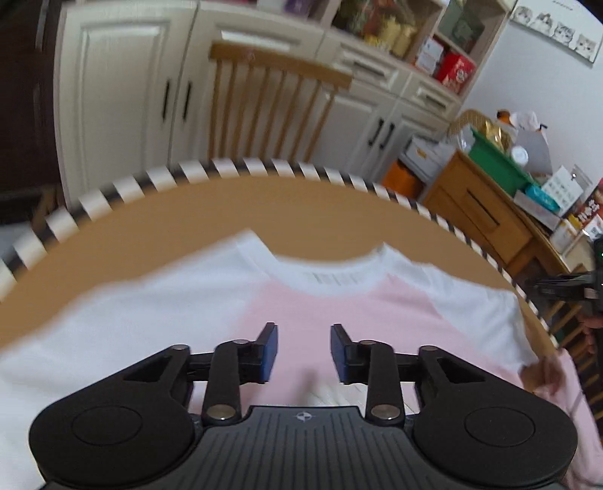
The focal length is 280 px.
Question: Kindly provide the distance between the point at (317, 344) and the point at (244, 120). Answer in mm. No need to be exact. Leave out the unit.
Answer: 785

Question: Kindly provide the distance between the point at (316, 236) and the point at (475, 227). Answer in mm. No need to be exact. Leave out the unit.
Answer: 753

Question: Kindly provide the distance between the point at (171, 474) and the point at (309, 62). Answer in mm. No need to be exact. Leave out the unit.
Answer: 907

Question: What's the depth to the point at (309, 62)? Answer in mm. No need to be exact. Leave out the unit.
Answer: 687

Question: Check the photo: how much farther is the point at (475, 227) than the point at (171, 474)? Answer in mm. No need to be exact. Leave out the unit.
Answer: 774

Question: Which lies at the greater depth: the point at (523, 310) or the point at (244, 120)?
Answer: point at (244, 120)

